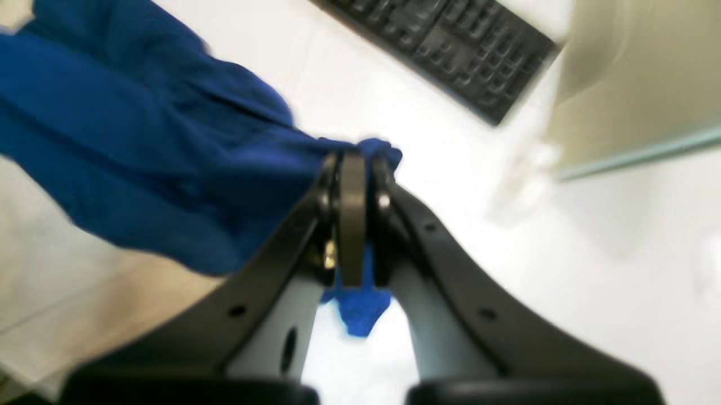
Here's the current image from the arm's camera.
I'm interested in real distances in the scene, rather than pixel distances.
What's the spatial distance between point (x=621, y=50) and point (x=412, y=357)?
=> Approximately 404 millimeters
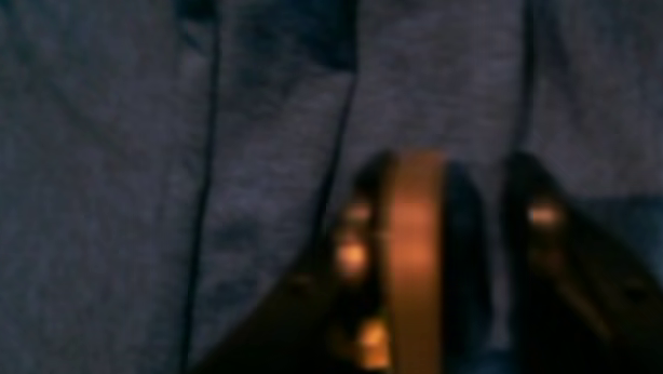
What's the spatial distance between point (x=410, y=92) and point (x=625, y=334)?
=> Approximately 63 millimeters
